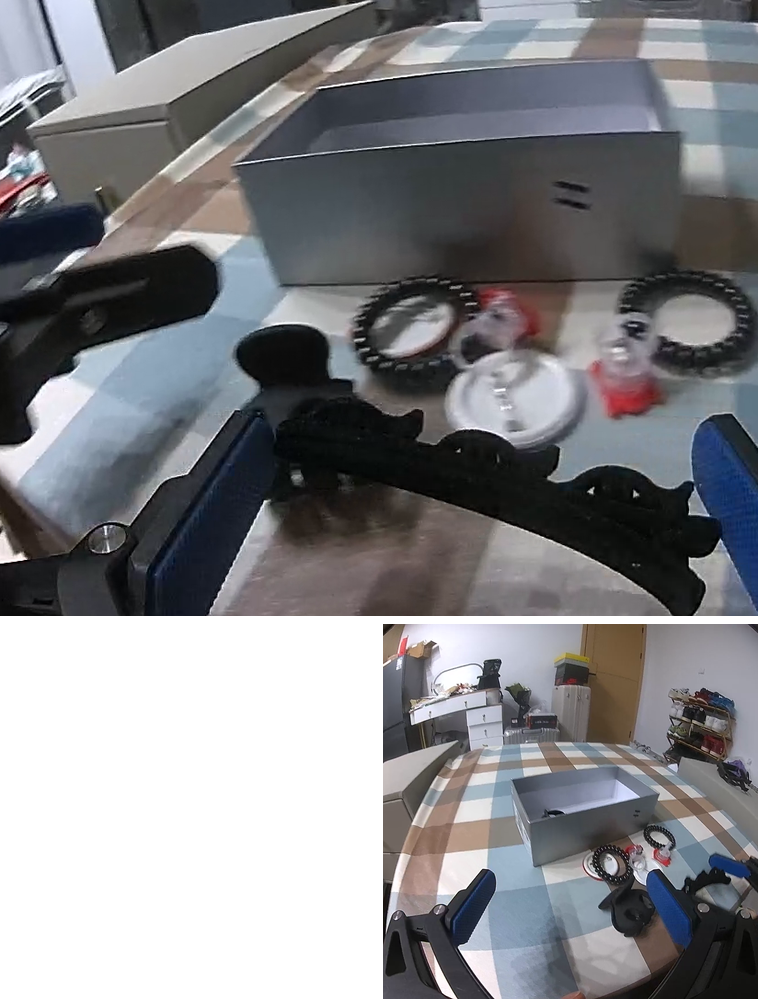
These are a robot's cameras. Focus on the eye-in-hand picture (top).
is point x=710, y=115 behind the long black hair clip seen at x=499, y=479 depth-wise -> yes
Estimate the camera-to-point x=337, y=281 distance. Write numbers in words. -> twenty-six centimetres
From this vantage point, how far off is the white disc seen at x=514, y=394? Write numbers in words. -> eighteen centimetres
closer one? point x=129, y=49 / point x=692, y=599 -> point x=692, y=599
